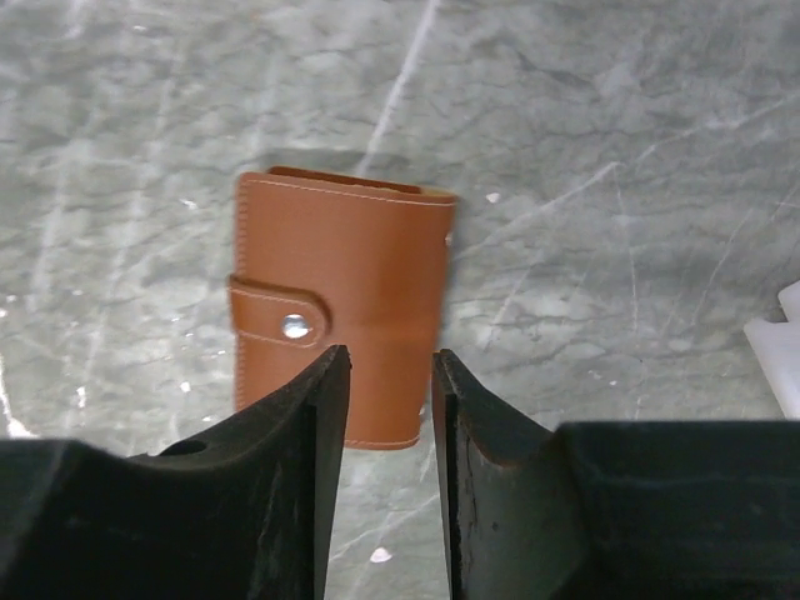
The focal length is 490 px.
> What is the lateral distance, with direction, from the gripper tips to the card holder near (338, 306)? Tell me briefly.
Approximately 0.9in to the left.
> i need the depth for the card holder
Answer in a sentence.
It's roughly 7.0in from the lens.
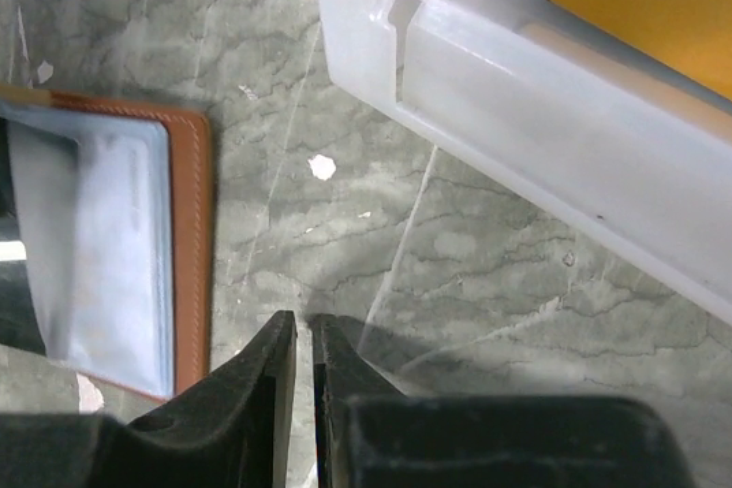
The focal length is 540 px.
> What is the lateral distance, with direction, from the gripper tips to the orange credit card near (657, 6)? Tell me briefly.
Approximately 2.4in to the right.
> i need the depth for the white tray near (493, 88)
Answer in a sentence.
It's roughly 3.0in from the lens.
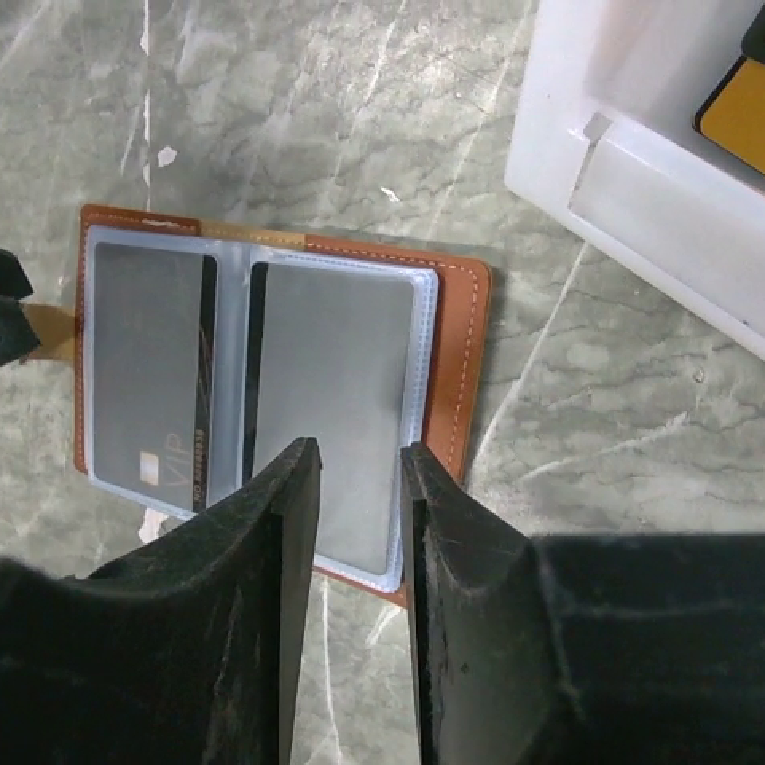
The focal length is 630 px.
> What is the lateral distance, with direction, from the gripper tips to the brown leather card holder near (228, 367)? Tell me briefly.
Approximately 1.8in to the left.
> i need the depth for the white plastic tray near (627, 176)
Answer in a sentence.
It's roughly 4.2in from the lens.
